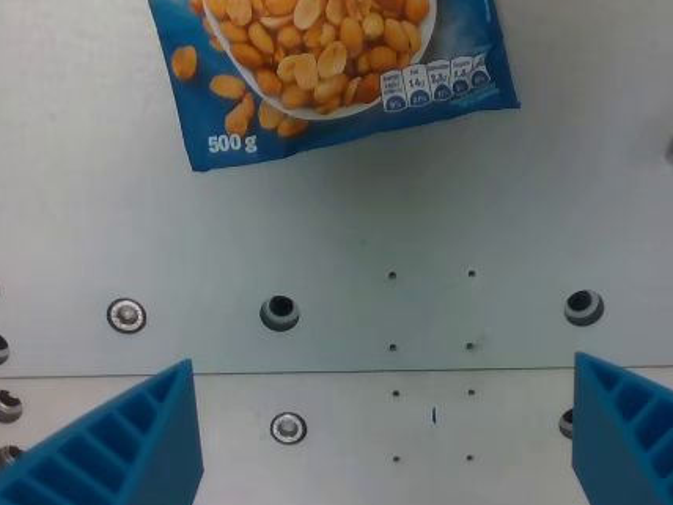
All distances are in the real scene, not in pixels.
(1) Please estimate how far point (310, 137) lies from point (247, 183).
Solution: ~35 mm
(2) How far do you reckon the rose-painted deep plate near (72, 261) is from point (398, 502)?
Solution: not visible
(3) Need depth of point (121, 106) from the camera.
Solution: ~369 mm
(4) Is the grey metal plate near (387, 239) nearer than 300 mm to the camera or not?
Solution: no
